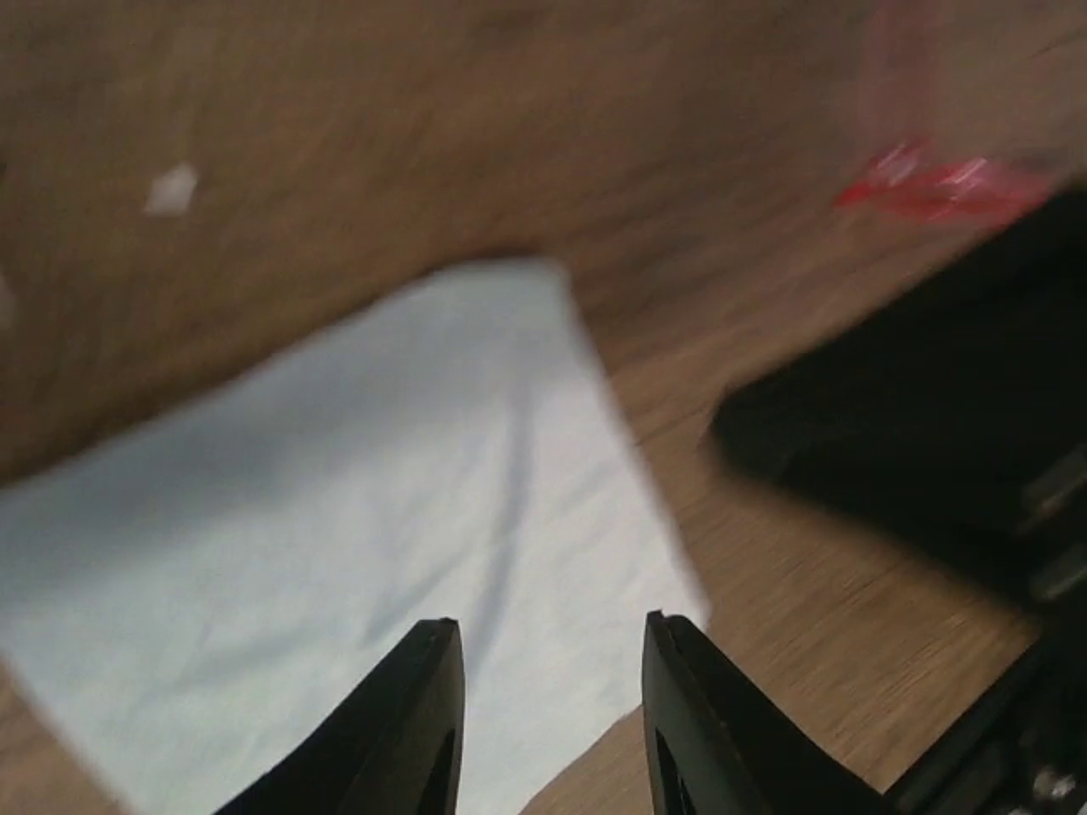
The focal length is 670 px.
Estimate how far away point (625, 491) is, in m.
0.189
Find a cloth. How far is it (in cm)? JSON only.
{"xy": [209, 576], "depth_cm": 14.0}
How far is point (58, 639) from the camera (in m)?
0.128
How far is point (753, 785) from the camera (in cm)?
5.3
